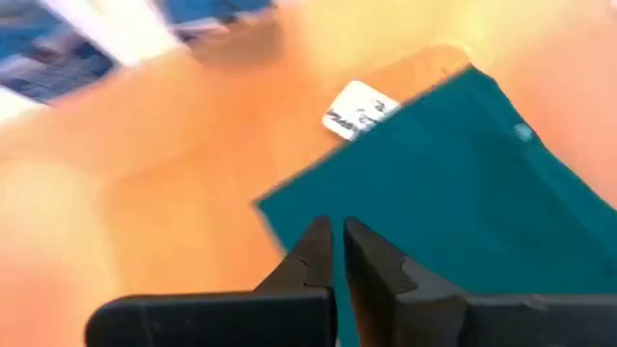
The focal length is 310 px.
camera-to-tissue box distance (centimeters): Not in this picture
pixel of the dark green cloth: (453,183)
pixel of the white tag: (359,109)
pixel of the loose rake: Loose rake not found
